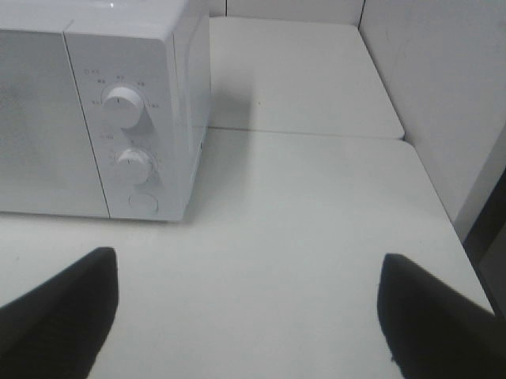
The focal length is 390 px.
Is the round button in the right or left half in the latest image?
left

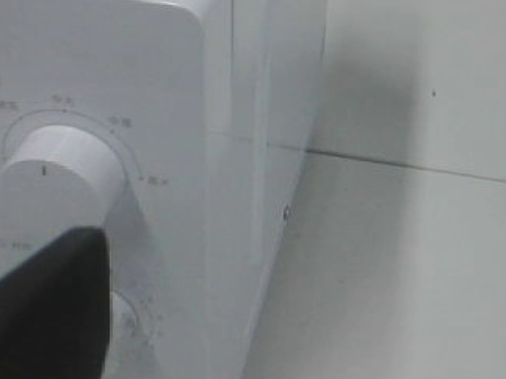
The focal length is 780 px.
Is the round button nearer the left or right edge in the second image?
left

